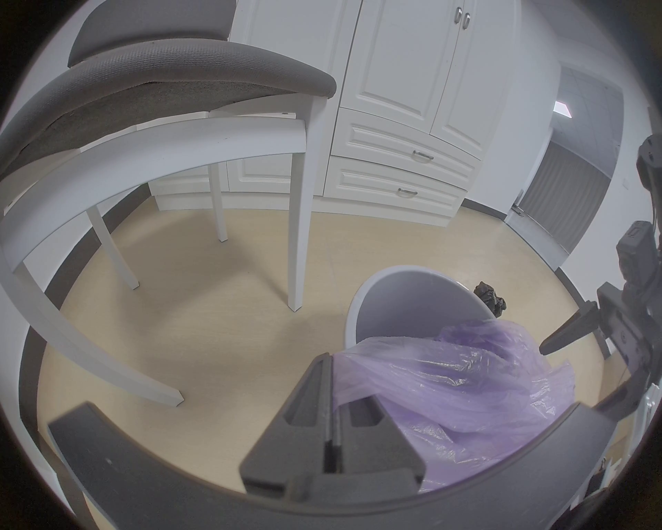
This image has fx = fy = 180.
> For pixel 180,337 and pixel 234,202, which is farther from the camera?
pixel 234,202
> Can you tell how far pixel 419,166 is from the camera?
682mm
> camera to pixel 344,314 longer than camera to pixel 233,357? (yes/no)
yes
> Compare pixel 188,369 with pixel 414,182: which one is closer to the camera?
pixel 188,369
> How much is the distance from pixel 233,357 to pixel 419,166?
942mm
